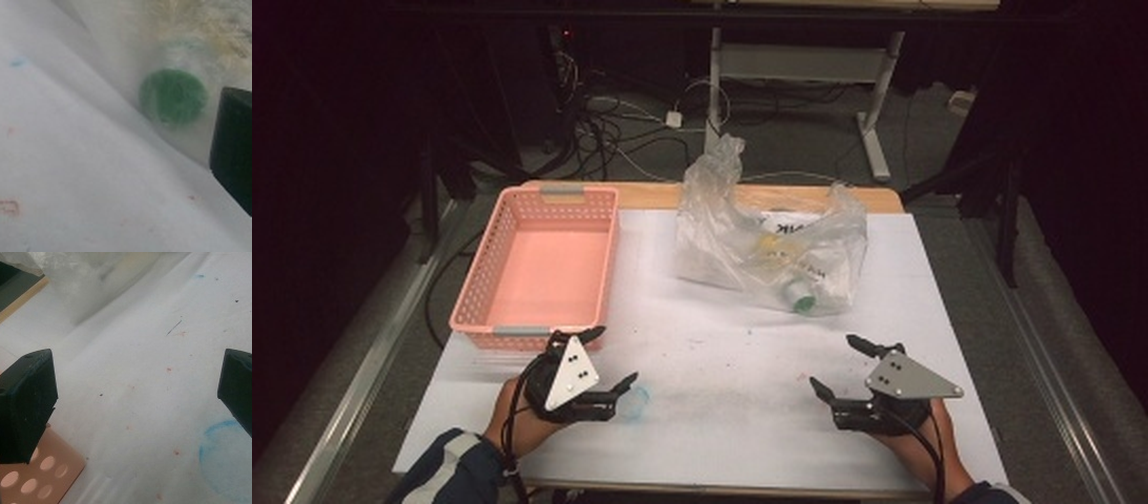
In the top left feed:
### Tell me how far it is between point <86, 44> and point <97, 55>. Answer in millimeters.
Close to 13 millimeters.

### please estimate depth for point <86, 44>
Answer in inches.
It's 11.0 inches away.

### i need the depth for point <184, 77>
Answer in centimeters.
I'd say 22.3 centimeters.

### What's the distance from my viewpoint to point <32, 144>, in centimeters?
I'd say 19.5 centimeters.

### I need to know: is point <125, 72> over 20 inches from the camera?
No.

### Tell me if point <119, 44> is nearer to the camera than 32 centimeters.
Yes.

